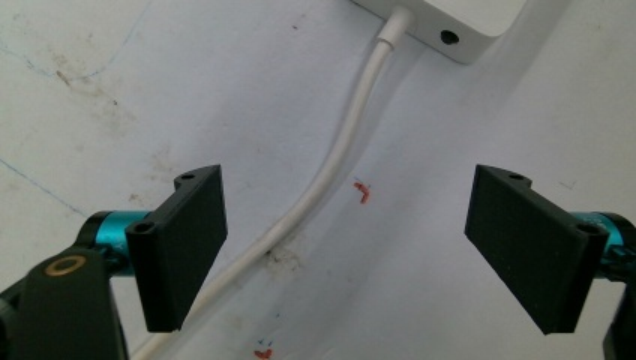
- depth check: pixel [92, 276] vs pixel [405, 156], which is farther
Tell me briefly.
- My answer is pixel [405, 156].
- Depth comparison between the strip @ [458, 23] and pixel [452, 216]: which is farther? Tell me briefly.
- Pixel [452, 216] lies farther out.
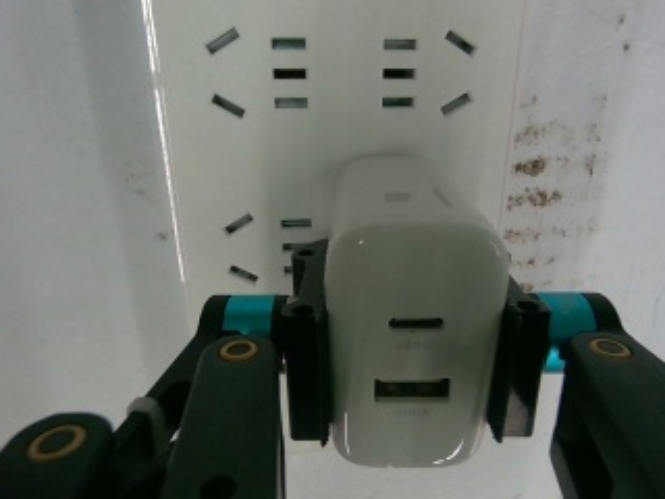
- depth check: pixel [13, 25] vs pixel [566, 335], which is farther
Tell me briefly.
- My answer is pixel [13, 25].
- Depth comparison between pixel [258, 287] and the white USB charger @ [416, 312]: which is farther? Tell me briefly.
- Pixel [258, 287] lies farther out.
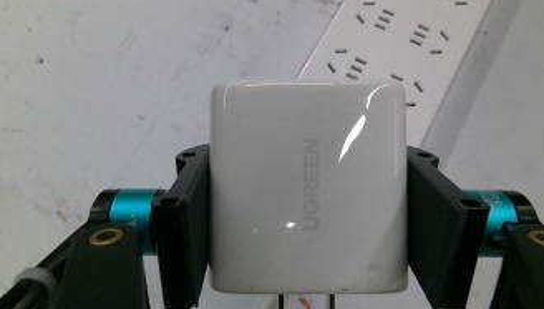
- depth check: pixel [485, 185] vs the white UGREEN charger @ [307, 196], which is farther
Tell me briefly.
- My answer is pixel [485, 185].
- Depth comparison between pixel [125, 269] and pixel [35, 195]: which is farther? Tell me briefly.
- Pixel [35, 195] lies farther out.
